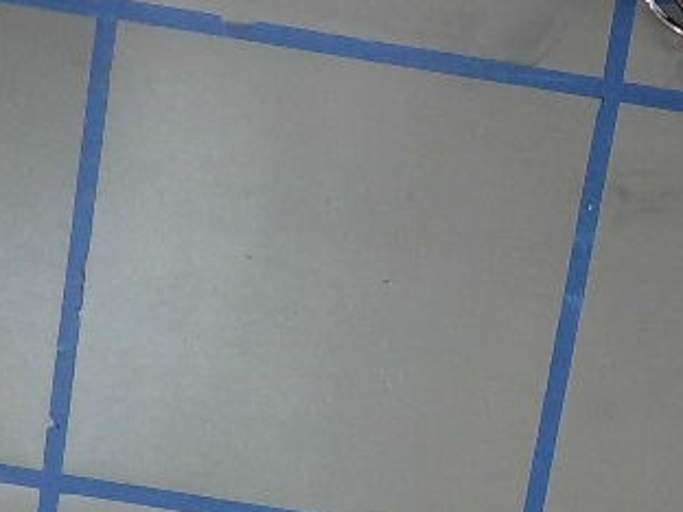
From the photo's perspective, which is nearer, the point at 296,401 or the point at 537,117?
the point at 537,117

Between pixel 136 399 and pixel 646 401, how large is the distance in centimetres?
25.6

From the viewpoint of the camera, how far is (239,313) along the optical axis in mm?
516

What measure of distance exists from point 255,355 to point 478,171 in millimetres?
144

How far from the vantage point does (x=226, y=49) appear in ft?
1.639

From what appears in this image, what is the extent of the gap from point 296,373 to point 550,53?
0.201 metres

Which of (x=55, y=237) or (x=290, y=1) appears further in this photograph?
(x=55, y=237)

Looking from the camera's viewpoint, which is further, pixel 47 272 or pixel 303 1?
pixel 47 272

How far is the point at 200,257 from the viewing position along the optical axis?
51.5 centimetres

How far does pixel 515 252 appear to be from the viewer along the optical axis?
1.607 ft

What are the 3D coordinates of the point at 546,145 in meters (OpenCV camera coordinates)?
(0.098, -0.054, 0.481)

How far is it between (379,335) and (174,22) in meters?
0.181

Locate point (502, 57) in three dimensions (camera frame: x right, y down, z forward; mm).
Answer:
(77, -95, 479)

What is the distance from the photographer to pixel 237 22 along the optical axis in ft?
1.630

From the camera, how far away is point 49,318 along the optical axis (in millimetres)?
531

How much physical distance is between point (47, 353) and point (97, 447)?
0.176 feet

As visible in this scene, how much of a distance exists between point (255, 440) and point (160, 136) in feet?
0.519

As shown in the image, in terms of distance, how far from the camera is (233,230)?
0.511 metres

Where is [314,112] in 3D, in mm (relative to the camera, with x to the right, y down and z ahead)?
(-13, -69, 497)

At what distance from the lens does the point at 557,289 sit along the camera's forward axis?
19.25 inches

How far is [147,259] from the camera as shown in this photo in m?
0.519
